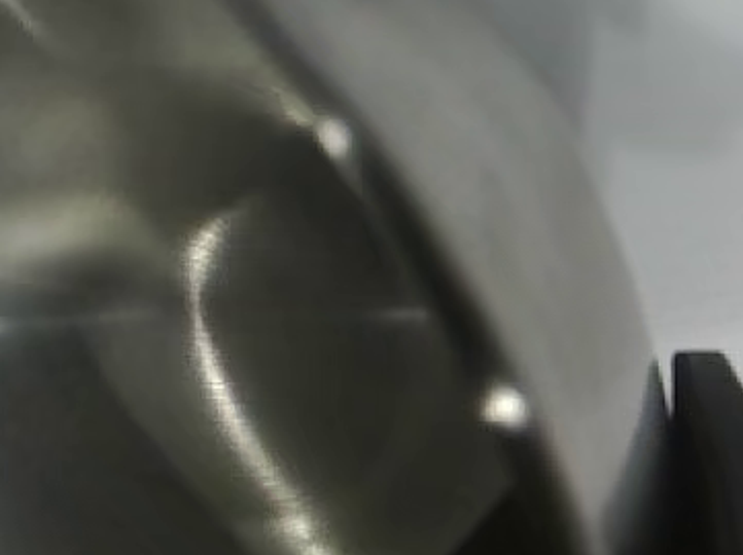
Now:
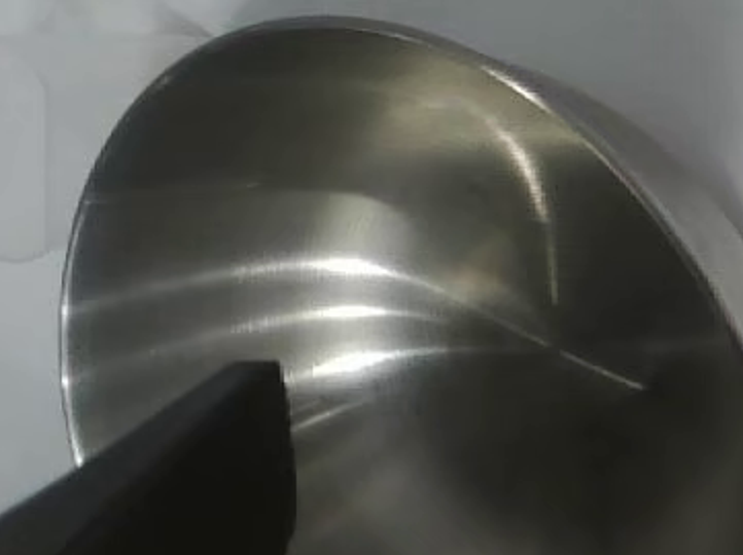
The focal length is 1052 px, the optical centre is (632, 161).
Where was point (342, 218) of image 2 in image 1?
out of view
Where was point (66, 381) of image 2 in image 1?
out of view
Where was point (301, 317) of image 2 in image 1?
out of view
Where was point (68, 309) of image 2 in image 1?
out of view
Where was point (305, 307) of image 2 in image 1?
out of view
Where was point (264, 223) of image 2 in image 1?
out of view
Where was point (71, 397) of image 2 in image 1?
out of view
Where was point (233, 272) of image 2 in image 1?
out of view
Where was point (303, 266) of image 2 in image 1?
out of view
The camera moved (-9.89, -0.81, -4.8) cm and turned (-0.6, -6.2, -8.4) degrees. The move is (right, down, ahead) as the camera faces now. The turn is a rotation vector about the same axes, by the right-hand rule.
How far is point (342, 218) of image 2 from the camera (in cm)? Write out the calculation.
Match in image 1: out of view, so can't triangulate
Depth by eye ≈ 30.7 cm
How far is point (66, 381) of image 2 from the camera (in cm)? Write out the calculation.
Match in image 1: out of view, so can't triangulate
Depth by eye ≈ 26.5 cm
